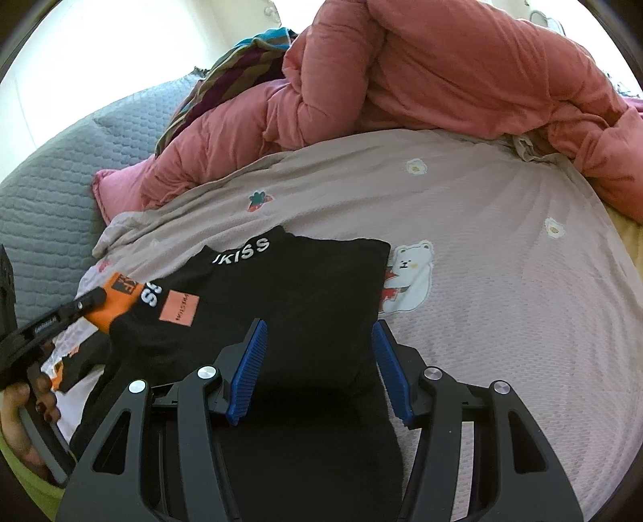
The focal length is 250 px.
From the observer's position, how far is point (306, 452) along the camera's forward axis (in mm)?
140

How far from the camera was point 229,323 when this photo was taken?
254 mm

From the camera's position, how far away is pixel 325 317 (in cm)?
21.7

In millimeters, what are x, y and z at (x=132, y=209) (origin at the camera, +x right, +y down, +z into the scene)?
(-610, -178, 621)

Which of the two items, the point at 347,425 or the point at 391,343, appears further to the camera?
the point at 347,425

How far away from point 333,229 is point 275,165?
0.842 feet

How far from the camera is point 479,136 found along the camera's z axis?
33.5cm

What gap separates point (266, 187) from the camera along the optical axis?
454 millimetres

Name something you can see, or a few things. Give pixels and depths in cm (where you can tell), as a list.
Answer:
- pale printed sheet [502, 281]: 18.5 cm
- cuff [119, 297]

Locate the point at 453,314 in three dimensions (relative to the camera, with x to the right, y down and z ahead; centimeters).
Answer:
(11.7, 4.4, 18.8)

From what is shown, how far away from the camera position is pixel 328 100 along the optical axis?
379 mm

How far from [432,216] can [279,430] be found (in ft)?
0.910

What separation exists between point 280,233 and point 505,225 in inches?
11.41

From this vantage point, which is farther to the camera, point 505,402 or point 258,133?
point 258,133

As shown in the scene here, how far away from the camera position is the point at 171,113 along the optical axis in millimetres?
1021

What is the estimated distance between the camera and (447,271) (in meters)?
0.220

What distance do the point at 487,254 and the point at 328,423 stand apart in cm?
21.6

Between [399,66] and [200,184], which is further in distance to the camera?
[200,184]
